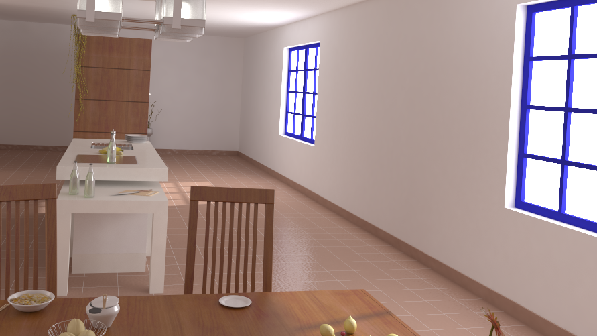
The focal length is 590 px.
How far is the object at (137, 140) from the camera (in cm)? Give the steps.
Opposite edges: (126, 138), (147, 139)
True size: about 23.0 cm
Size in the image = sqrt((147 - 126)^2 + (139 - 138)^2) = 21 px
Depth = focal length * true size / size in the image = 590 * 23.0 / 21 = 646.2 cm
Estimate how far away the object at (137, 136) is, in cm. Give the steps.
Opposite edges: (125, 135), (146, 136)
True size: about 23.6 cm
Size in the image = sqrt((146 - 125)^2 + (136 - 135)^2) = 21 px
Depth = focal length * true size / size in the image = 590 * 23.6 / 21 = 663.0 cm
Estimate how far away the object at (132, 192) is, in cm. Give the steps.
Opposite edges: (113, 194), (154, 194)
True size: about 29.4 cm
Size in the image = 154 - 113 = 41 px
Depth = focal length * true size / size in the image = 590 * 29.4 / 41 = 423.1 cm
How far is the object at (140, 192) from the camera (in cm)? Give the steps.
Opposite edges: (118, 192), (158, 192)
True size: about 29.0 cm
Size in the image = 158 - 118 = 40 px
Depth = focal length * true size / size in the image = 590 * 29.0 / 40 = 427.8 cm
